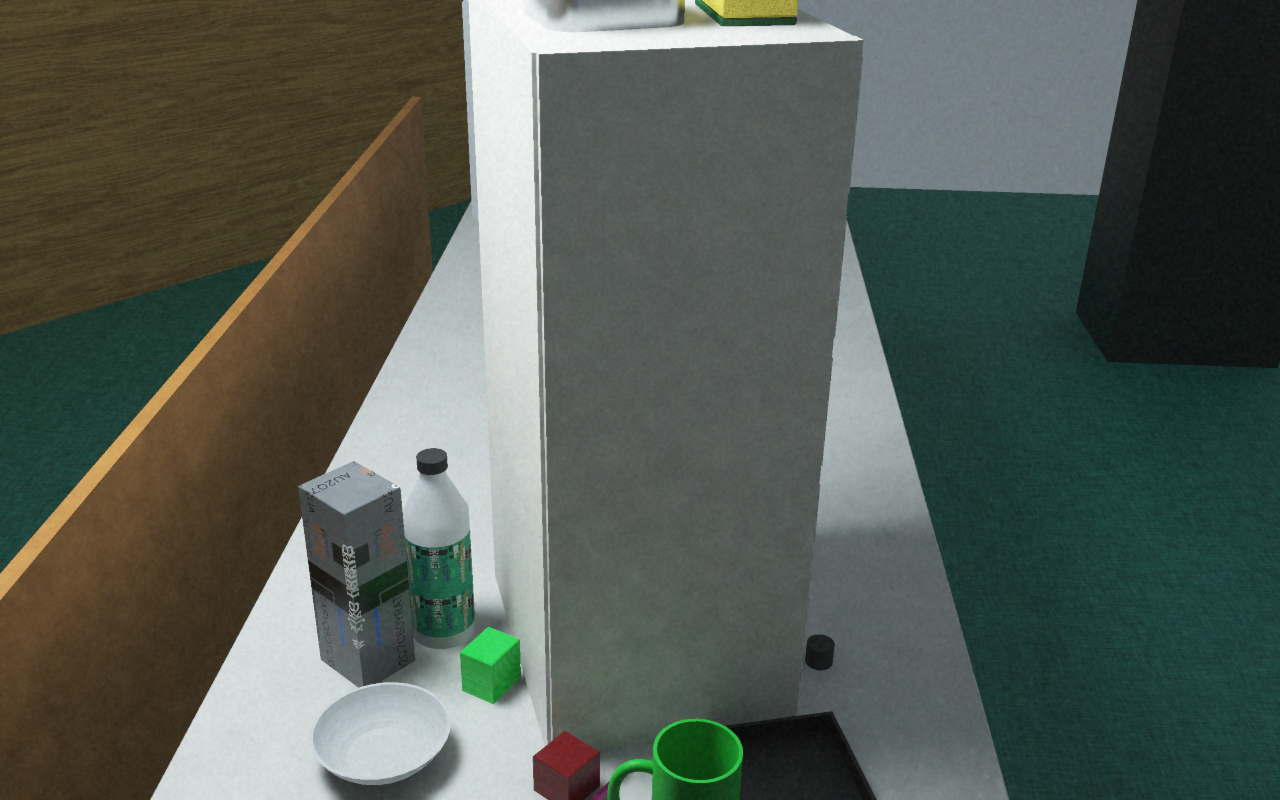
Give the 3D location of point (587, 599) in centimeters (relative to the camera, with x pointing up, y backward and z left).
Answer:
(-17.2, -106.9, 4.5)

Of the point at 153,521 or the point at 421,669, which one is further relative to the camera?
the point at 153,521

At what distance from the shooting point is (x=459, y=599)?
1262 millimetres

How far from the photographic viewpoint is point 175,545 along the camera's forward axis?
149.1 centimetres

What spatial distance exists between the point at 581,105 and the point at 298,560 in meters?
0.76

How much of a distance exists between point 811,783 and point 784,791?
0.03m

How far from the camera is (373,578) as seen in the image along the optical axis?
1179 millimetres

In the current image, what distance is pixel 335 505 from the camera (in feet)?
3.73

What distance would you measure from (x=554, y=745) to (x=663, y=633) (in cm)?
13.8

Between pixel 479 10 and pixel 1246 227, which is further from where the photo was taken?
pixel 1246 227

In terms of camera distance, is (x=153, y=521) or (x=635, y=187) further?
(x=153, y=521)

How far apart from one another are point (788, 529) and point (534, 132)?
1.398 ft

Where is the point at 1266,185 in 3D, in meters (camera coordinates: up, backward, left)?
(0.648, -3.747, -1.893)

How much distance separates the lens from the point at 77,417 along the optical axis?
3.60 metres

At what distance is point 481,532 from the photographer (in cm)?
147.1

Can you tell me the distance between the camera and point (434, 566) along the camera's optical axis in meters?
1.23

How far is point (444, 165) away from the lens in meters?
5.21
